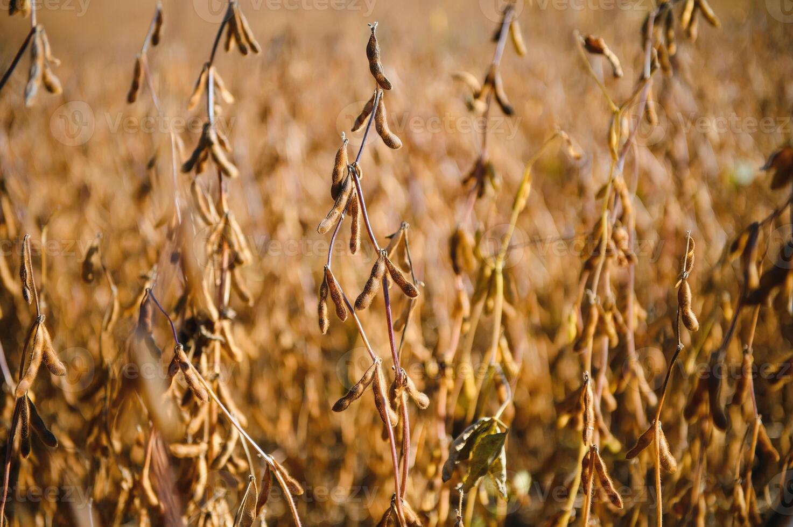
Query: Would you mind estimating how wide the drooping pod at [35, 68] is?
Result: 1.0 cm.
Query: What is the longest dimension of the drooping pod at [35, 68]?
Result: 5.7 cm.
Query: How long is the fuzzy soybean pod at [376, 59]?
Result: 3.7 cm.
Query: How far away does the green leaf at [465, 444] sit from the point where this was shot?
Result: 42.2 cm.
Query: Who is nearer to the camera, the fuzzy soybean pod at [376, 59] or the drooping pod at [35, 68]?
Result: The fuzzy soybean pod.
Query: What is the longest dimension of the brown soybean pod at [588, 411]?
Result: 4.6 cm.
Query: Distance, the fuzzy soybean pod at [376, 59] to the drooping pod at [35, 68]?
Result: 26.8 cm.
